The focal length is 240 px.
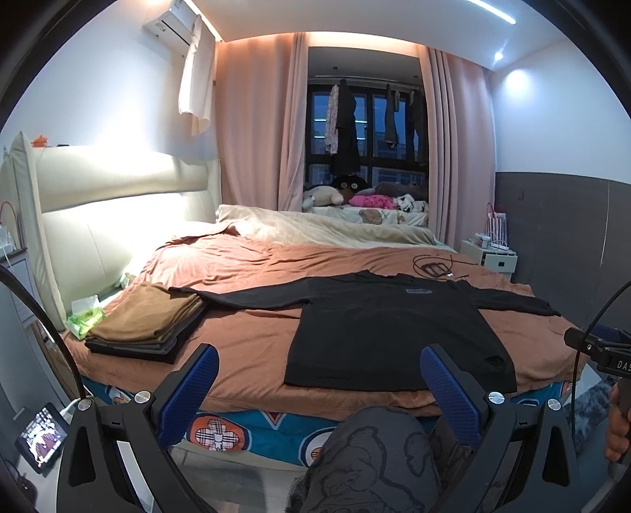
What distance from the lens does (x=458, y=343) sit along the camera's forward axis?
0.48 metres

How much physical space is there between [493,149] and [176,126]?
2.67 metres

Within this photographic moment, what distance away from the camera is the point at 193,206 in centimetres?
148.8

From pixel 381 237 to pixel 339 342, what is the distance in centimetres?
112.1

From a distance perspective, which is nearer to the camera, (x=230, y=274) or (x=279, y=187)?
(x=230, y=274)

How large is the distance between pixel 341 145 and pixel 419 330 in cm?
200.3

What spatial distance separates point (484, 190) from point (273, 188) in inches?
73.34

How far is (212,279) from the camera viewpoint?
89.2 cm

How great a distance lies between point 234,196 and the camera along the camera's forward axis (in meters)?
1.87

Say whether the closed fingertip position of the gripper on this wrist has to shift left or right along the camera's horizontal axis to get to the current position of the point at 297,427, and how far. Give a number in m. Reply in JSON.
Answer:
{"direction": "left", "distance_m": 0.033}

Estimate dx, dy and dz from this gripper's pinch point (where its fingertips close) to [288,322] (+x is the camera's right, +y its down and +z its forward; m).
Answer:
(-0.071, 0.096, 0.500)

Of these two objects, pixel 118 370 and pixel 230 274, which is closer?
pixel 118 370

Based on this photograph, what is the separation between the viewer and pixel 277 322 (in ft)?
2.07

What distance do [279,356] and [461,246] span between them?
1.96 metres

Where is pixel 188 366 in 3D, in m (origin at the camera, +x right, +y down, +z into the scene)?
(-0.054, 0.039, 0.087)

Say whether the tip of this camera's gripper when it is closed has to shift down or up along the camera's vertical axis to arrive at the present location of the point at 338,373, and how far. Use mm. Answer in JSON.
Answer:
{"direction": "down", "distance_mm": 151}

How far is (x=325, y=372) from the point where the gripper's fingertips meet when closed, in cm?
32.8

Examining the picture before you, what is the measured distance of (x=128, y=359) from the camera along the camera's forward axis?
15.34 inches

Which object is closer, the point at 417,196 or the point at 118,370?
the point at 118,370

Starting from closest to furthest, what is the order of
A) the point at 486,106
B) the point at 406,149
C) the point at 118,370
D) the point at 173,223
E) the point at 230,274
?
the point at 118,370 < the point at 230,274 < the point at 173,223 < the point at 486,106 < the point at 406,149

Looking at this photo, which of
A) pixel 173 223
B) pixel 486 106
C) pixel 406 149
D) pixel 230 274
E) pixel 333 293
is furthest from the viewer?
pixel 406 149

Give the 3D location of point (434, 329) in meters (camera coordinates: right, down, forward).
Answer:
(0.305, 0.143, 0.556)

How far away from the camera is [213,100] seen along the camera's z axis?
1560mm

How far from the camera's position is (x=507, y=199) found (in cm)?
158.5

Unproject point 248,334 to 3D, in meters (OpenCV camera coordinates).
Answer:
(-0.165, 0.151, 0.569)

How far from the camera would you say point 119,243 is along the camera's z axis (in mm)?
783

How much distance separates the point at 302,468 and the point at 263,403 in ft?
0.81
